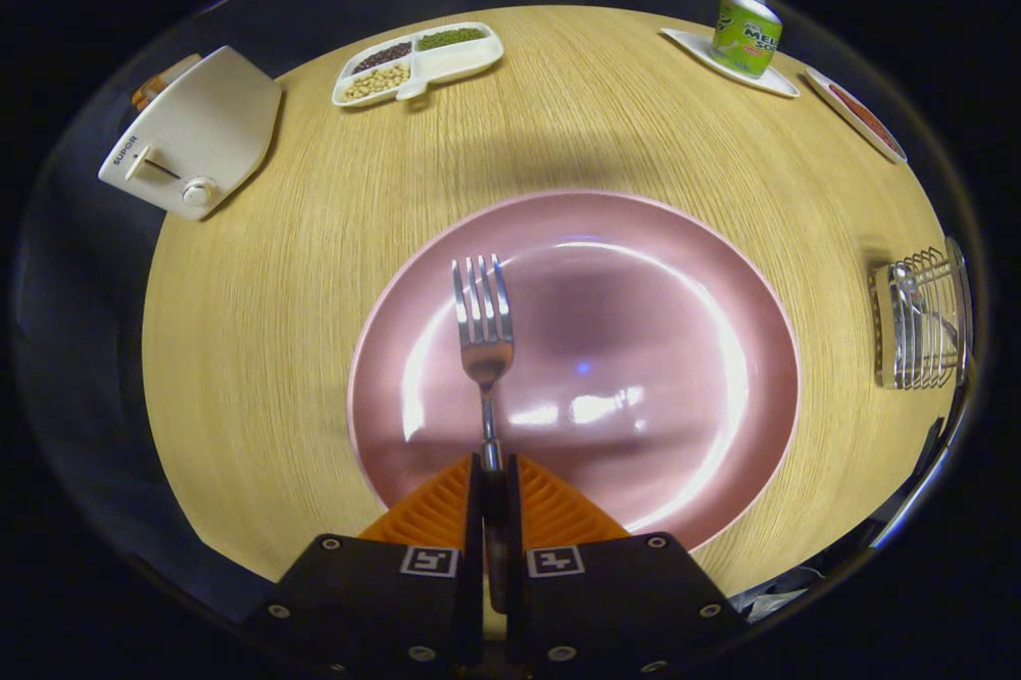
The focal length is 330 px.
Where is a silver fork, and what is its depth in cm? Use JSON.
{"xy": [482, 329], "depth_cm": 15.6}
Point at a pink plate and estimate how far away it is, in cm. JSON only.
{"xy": [645, 395], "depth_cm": 14.7}
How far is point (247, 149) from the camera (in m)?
0.188
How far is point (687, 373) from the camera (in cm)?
14.4
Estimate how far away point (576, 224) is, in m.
0.150
